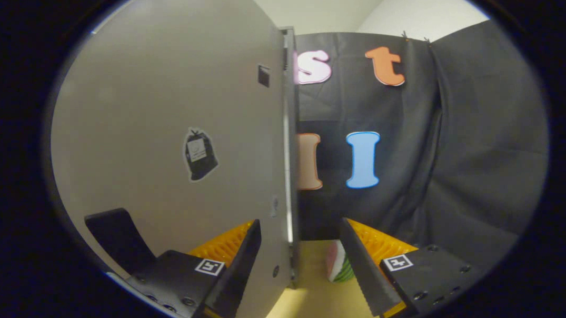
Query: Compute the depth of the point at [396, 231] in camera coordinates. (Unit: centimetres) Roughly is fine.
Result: 73 cm.
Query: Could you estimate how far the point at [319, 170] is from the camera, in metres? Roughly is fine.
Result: 0.77 m.
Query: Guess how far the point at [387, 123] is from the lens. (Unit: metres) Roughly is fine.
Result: 0.63 m.
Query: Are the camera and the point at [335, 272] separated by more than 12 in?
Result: Yes.
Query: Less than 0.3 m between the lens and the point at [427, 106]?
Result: No.
